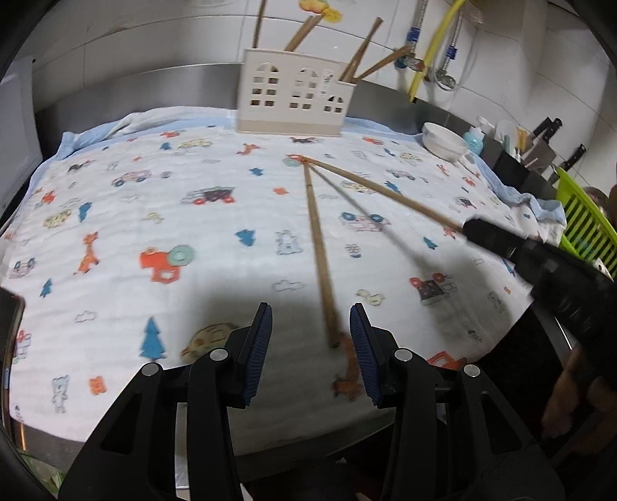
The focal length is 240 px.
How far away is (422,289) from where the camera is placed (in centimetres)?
18.5

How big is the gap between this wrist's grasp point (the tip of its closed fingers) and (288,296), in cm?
3.1

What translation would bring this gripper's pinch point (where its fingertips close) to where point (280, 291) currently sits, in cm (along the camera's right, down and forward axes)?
(-2.1, -0.6, 2.9)

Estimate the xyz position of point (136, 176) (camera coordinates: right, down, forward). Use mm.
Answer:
(-207, -87, 216)

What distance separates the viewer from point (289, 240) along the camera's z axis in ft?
0.638

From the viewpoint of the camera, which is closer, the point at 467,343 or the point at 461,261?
the point at 467,343

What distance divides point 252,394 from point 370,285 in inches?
5.05

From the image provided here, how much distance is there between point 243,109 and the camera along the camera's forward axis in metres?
0.314

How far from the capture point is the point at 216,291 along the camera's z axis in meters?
0.148

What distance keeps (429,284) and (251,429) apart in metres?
0.178

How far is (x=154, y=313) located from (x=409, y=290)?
0.191 metres

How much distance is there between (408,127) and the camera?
579 millimetres

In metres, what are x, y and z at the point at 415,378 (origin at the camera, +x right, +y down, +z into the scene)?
(0.033, 0.041, 0.062)

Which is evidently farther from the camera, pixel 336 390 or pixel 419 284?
pixel 419 284

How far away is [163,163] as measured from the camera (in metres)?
0.241

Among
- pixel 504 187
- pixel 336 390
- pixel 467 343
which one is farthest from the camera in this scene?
pixel 504 187

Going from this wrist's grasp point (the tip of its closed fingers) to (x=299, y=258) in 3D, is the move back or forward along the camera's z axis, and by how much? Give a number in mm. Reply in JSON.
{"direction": "forward", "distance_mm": 53}

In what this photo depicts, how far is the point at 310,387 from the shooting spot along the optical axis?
0.117 m

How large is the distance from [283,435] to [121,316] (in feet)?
0.406

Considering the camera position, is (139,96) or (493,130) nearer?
(139,96)

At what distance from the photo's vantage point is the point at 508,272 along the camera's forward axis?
0.232 meters

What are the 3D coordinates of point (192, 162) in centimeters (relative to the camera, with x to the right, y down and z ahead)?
(-14.5, -10.6, 25.3)

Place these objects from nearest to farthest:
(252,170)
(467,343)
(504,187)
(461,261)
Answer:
1. (467,343)
2. (461,261)
3. (252,170)
4. (504,187)

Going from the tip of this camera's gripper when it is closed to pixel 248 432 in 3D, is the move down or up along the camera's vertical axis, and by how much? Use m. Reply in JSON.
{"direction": "down", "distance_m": 0.060}

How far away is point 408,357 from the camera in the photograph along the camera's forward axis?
7.2 cm

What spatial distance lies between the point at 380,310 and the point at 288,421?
0.100 metres

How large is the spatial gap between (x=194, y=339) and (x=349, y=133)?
44.5 cm
